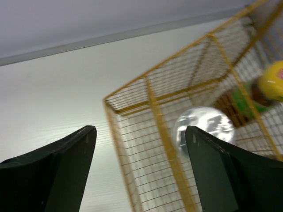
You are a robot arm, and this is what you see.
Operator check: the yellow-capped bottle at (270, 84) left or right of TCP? Right.
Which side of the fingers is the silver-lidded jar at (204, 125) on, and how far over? Right: 62 mm.
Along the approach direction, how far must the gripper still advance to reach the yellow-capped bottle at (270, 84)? Around 21 mm.
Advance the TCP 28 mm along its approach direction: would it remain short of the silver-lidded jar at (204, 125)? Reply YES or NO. NO.
